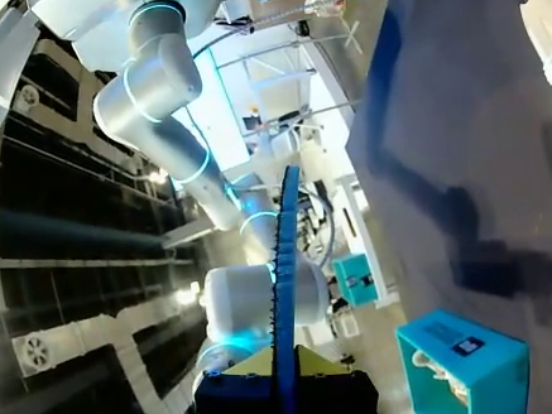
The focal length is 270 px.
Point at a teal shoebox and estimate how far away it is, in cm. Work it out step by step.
Position in the image: (353, 270)
Edges: (347, 256), (363, 304)
Size in pixels = sqrt((363 - 347)**2 + (304 - 256)**2) = 51 px
Actual size ~ 30.2 cm
Distance from the camera = focal length * actual size / size in pixels = 270 * 30.2 / 51 = 159.9 cm
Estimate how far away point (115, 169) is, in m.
4.534
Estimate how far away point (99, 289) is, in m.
3.840
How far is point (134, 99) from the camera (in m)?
0.317
